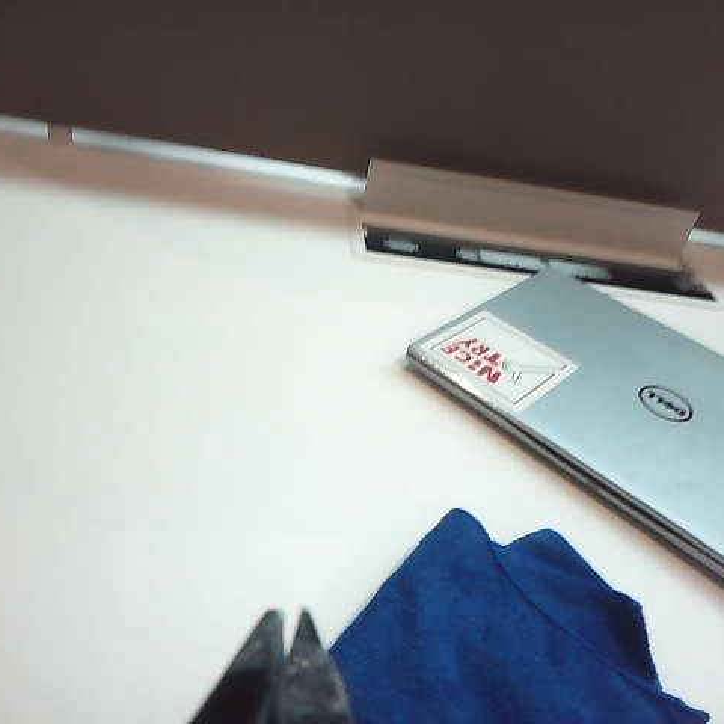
Prompt: Robot, how far forward along the tool axis is the blue rag located at (x=501, y=635) from your fingertips? Reply in plain English.
Response: Close to 16.4 cm.

Prompt: What lateral offset separates the blue rag located at (x=501, y=635) from the gripper's fingertips? Reply in plain English.
Response: Should be 7.9 cm right.

